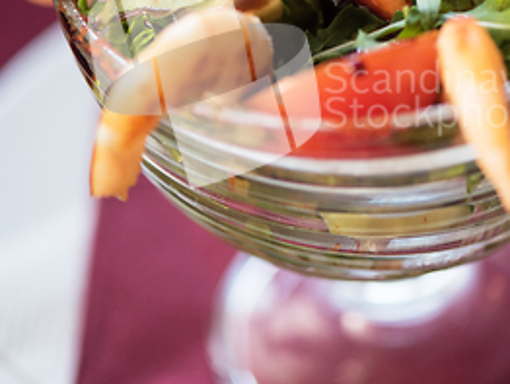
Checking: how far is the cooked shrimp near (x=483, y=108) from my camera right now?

23.8 cm

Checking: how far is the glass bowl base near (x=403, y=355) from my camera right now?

33.3 cm

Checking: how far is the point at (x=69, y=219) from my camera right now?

35.3 cm

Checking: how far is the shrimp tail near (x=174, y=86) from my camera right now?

24.8 cm

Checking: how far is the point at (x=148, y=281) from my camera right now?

34.1 cm

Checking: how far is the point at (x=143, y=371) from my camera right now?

32.2 cm

